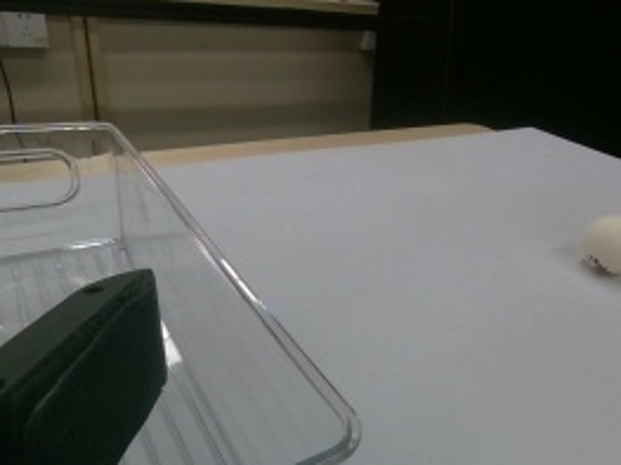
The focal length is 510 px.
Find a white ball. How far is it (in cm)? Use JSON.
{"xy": [612, 237], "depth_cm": 33.3}
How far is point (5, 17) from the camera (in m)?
1.169
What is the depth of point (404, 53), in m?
1.411
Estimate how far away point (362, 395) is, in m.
0.229
